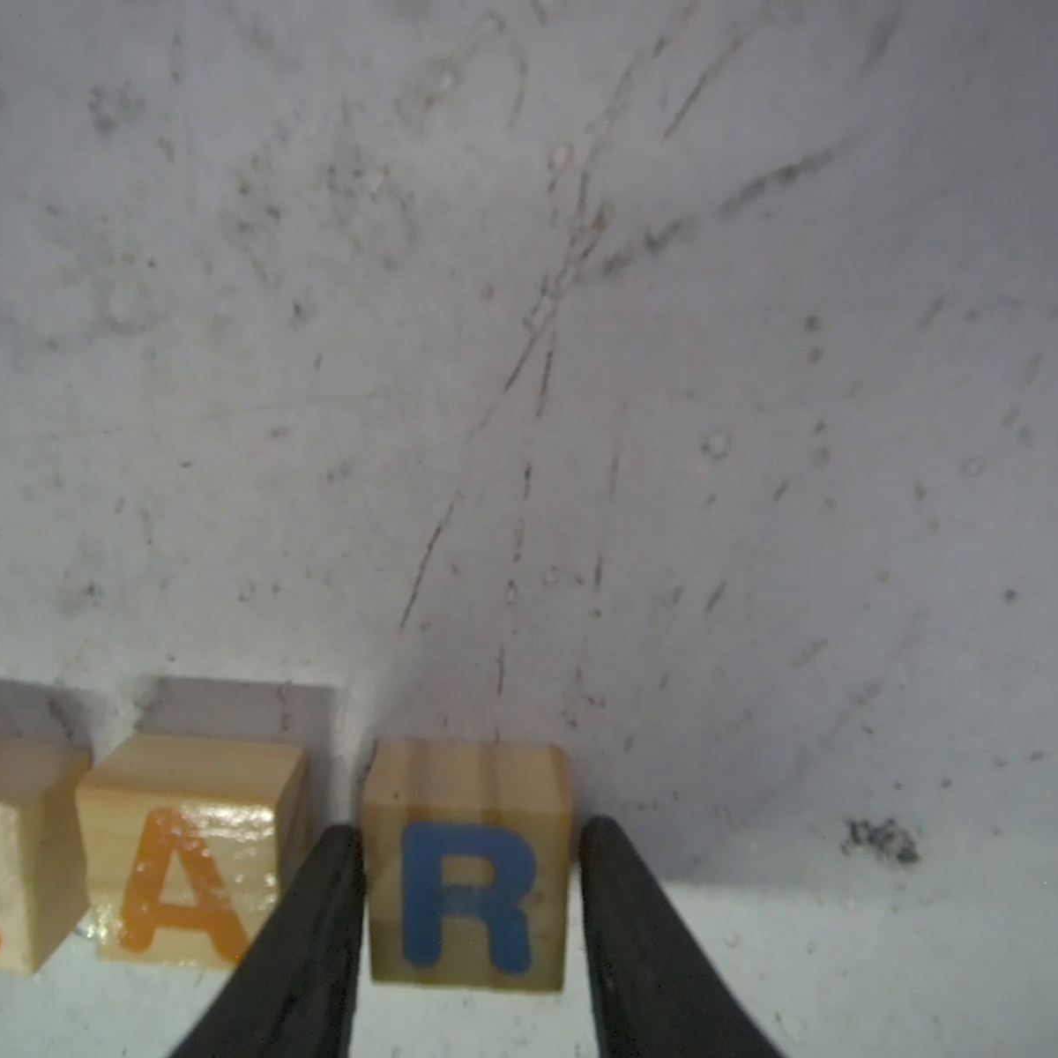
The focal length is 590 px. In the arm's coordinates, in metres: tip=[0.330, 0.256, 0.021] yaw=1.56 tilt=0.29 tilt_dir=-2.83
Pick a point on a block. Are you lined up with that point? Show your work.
Block: pixel (466, 806)
Where the gripper would land: (469, 855)
Offset right in the image ≈ 0.000 m
Offset up in the image ≈ 0.014 m
Image right, in the arm's axes = (cos(yaw), sin(yaw)) = (cos(1.56), sin(1.56)) = (0.011, 1.000)
Image up, in the arm's axes = (-sin(yaw), cos(yaw)) = (-1.000, 0.011)
Move = offset right × image right + offset up × image up = 0.000 × (0.011, 1.000) + 0.014 × (-1.000, 0.011) = (-0.014, 0.000) m
Goal = tip + move = (0.330, 0.256) + (-0.014, 0.000) = (0.316, 0.256) m
Distance to move = √((-0.014)² + 0.000²) = 0.014 m
Lined up (within 0.02 m)? 0.014 < 0.02, so yes
